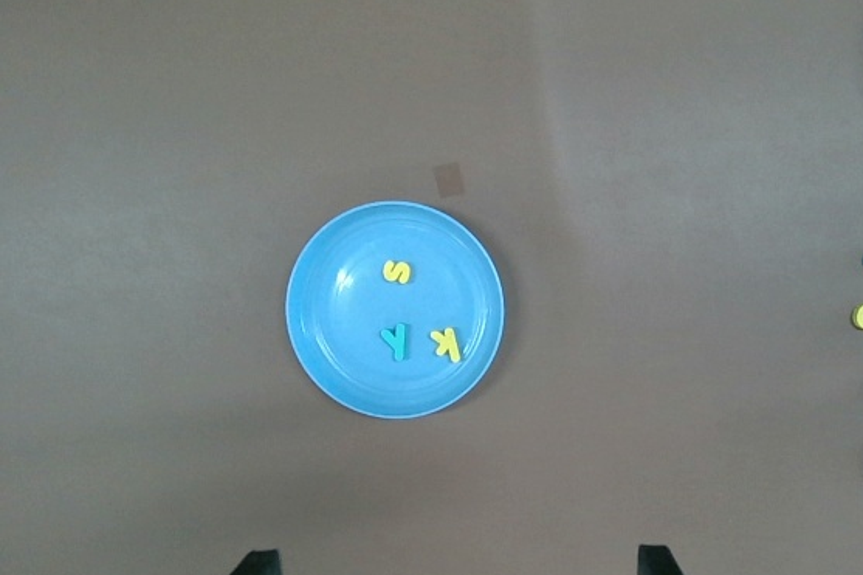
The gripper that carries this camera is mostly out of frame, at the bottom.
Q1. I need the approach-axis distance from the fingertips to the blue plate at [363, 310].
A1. 40.5 cm

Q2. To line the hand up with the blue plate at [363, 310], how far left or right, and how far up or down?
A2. 11.9 cm to the left / 4.7 cm up

